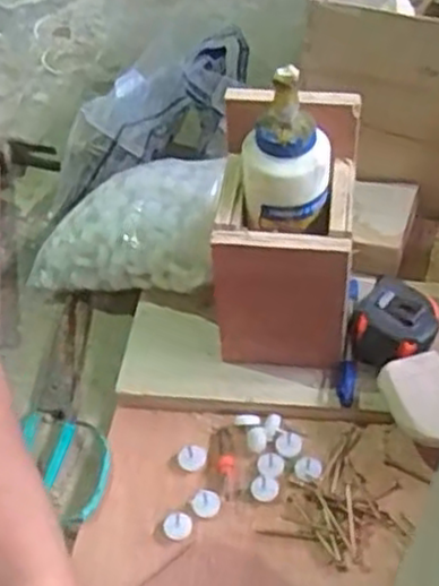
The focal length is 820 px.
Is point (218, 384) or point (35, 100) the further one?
point (35, 100)

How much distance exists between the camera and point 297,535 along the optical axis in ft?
1.867

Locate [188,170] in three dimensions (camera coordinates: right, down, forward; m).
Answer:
(-0.026, -0.107, 0.731)

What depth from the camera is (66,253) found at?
2.411 feet

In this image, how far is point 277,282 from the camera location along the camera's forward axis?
58.5cm

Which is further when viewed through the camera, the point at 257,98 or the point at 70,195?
the point at 70,195

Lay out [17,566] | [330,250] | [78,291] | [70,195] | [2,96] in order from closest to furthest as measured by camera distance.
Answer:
[17,566]
[330,250]
[78,291]
[70,195]
[2,96]

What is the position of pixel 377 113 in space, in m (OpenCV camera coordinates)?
(0.139, -0.157, 0.716)

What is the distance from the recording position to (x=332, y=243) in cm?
55.6

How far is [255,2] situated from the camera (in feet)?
3.498

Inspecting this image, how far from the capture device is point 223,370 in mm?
658

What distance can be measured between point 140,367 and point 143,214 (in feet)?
0.440

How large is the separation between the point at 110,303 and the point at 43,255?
73mm

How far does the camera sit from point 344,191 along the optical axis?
597 millimetres

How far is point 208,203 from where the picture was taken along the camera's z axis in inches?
26.69

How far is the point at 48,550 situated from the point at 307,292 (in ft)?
0.976

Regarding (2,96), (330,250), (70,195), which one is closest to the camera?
(330,250)

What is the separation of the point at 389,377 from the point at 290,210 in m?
0.144

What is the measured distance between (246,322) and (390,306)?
116 mm

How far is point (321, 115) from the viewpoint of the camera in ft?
1.953

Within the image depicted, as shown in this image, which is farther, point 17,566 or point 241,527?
point 241,527

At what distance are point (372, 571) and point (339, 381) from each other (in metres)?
0.146

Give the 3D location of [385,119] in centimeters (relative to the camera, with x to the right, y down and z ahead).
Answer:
(14.6, -15.2, 71.8)
